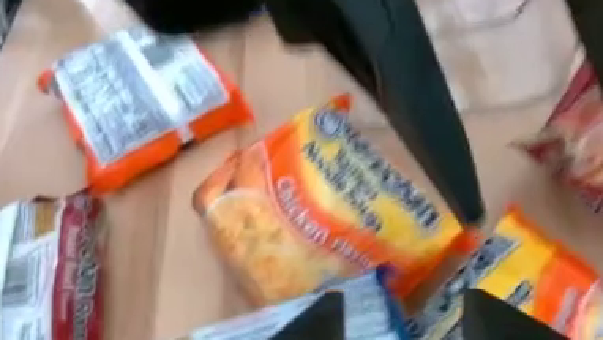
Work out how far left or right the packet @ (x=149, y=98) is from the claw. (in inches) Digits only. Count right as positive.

-5.7

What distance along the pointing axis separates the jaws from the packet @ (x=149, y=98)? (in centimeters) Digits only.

24.6

